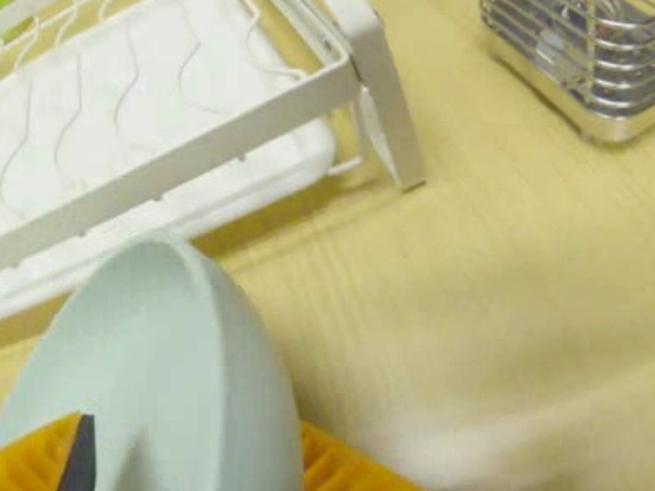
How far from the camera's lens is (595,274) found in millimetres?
189

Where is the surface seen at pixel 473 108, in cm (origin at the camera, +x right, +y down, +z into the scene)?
(7.4, -7.2, 25.0)

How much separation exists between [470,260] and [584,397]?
77 mm

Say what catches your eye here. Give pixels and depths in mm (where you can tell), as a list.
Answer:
- wooden table (598, 328): 177 mm
- pale mint plate (173, 426)
- white wire dish rack (73, 125)

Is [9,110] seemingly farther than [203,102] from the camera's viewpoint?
Yes

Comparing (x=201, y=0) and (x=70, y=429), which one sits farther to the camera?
(x=201, y=0)

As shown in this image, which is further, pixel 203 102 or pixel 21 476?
pixel 203 102

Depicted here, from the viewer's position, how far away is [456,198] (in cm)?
22.5

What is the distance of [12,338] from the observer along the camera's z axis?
24.9 centimetres

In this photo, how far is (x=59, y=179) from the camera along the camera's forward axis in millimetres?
279

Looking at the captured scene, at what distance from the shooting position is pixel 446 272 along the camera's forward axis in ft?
0.68

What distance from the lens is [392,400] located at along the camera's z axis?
18.1 centimetres

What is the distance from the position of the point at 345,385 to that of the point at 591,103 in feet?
0.53

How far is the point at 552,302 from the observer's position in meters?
0.19

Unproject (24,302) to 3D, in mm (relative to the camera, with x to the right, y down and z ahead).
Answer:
(-140, 34, 226)

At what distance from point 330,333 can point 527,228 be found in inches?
3.58

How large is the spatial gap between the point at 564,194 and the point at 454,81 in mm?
93

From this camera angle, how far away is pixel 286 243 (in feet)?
0.76
